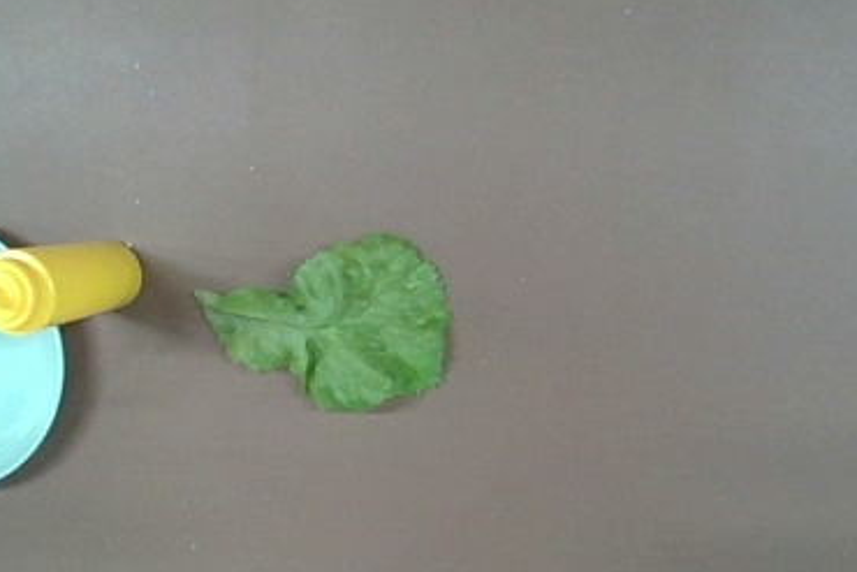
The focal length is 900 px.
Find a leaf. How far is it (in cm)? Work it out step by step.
Location: (362, 318)
Endpoints: (243, 365), (442, 296)
Apparent size = sqrt((442 - 243)^2 + (365 - 296)^2) = 211 px
Actual size: about 14.3 cm
Distance = focal length * actual size / apparent size = 900 * 14.3 / 211 = 61.0 cm
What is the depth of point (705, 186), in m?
0.560
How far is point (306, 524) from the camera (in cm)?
63.3
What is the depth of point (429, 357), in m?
0.594
